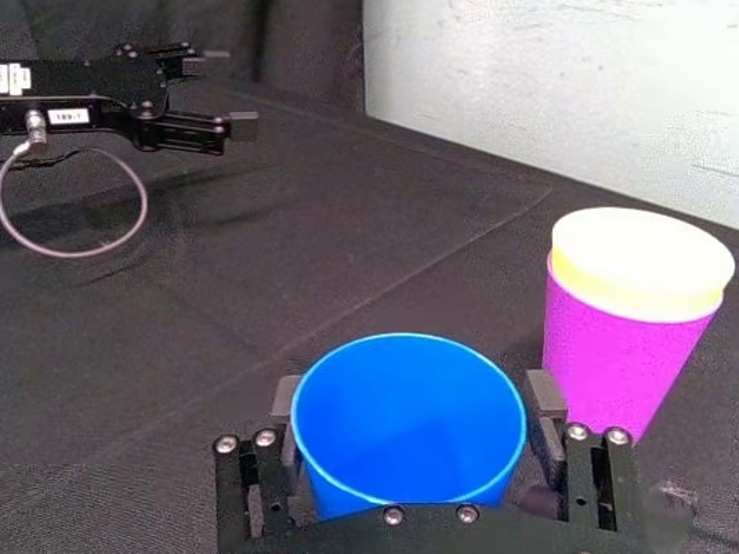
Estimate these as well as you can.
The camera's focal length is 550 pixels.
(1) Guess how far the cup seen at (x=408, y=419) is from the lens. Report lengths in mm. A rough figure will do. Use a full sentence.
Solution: The cup seen at (x=408, y=419) sits 188mm from the camera.
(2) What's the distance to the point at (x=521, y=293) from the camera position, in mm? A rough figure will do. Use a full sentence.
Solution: The distance between the lens and the point at (x=521, y=293) is 339mm.
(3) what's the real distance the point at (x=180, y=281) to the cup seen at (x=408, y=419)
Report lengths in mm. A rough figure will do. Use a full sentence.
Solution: A string stretched from the point at (x=180, y=281) to the cup seen at (x=408, y=419) would measure 218mm.
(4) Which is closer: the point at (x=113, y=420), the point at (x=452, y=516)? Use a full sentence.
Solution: Between the point at (x=452, y=516) and the point at (x=113, y=420), the nearer to the camera turns out to be the point at (x=452, y=516).
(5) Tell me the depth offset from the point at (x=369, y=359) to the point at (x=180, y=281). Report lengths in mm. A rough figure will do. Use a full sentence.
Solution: Relative to the camera, the point at (x=180, y=281) is deeper than the point at (x=369, y=359) by 177mm.
